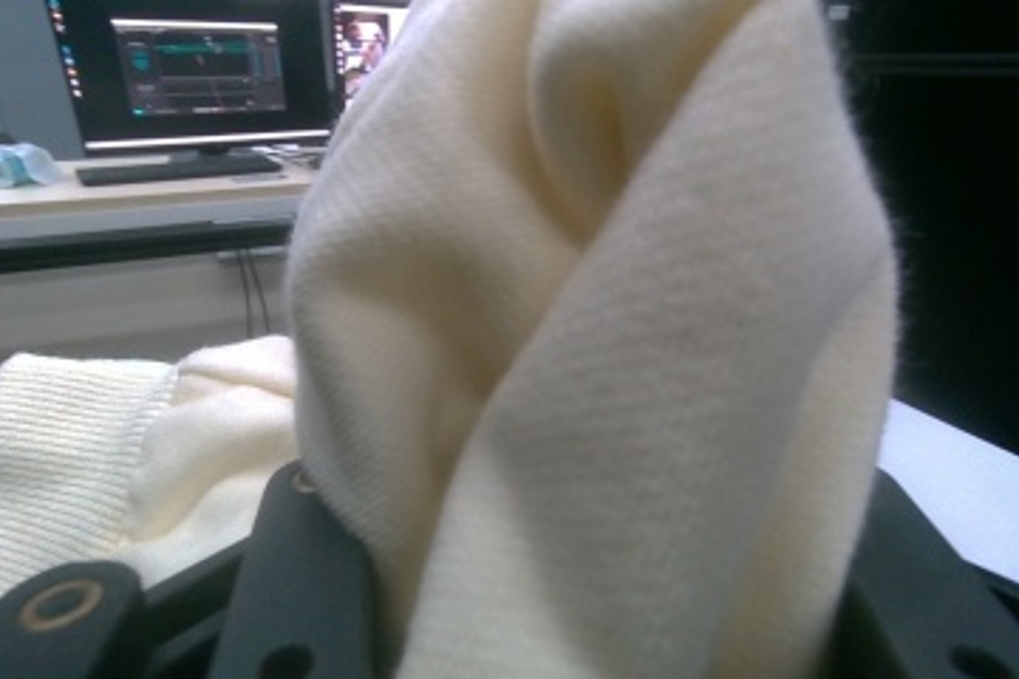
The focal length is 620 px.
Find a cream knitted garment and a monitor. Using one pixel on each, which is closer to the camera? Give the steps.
Cream knitted garment: pixel (593, 281), depth ≈ 5.5 cm
Monitor: pixel (196, 74), depth ≈ 148.8 cm
Compare the depths: 5.5 < 148.8
Closer: cream knitted garment
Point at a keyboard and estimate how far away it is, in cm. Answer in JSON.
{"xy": [225, 165], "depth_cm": 146.4}
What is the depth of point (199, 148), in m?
1.558
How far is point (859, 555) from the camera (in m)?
0.064
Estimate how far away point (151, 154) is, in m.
1.510
